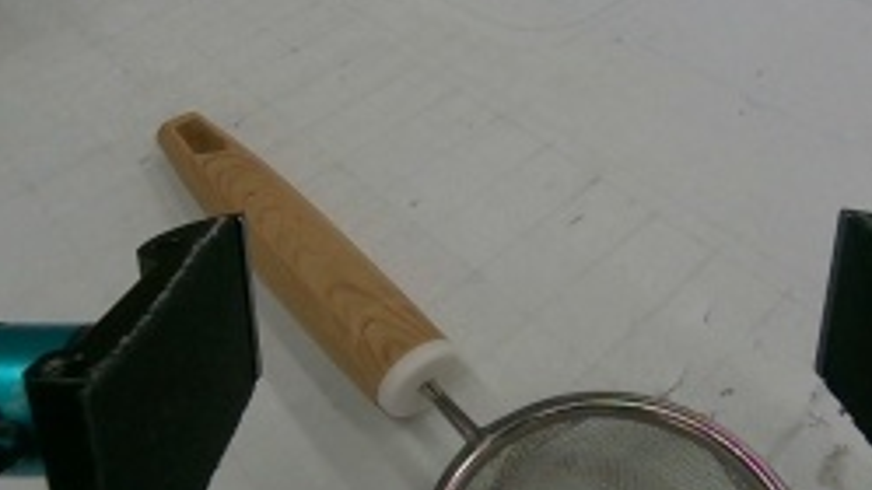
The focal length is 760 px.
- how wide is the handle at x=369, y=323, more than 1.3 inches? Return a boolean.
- False
